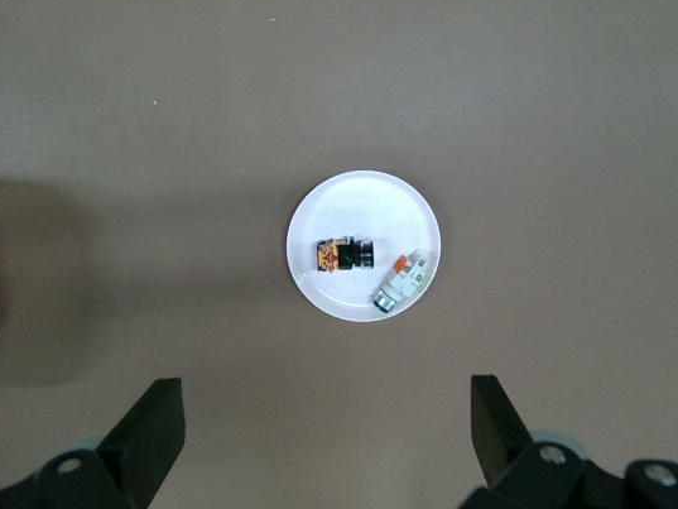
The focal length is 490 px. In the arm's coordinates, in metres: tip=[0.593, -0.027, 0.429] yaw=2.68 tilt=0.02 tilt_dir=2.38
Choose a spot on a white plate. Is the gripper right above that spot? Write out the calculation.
White plate: at (365, 205)
Where the gripper would land: (338, 213)
Error right in the image ≈ 0.033 m
Error up in the image ≈ 0.011 m
Image right, in the arm's axes = (cos(yaw), sin(yaw)) = (cos(2.68), sin(2.68)) = (-0.895, 0.445)
Image up, in the arm's axes = (-sin(yaw), cos(yaw)) = (-0.445, -0.895)
Move = error right × image right + error up × image up = 0.033 × (-0.895, 0.445) + 0.011 × (-0.445, -0.895) = (-0.034, 0.005) m
Goal = tip + move = (0.593, -0.027) + (-0.034, 0.005) = (0.559, -0.022) m
Distance to move = √((-0.034)² + 0.005²) = 0.034 m
Lined up (within 0.02 m)? 0.034 ≥ 0.02, so no
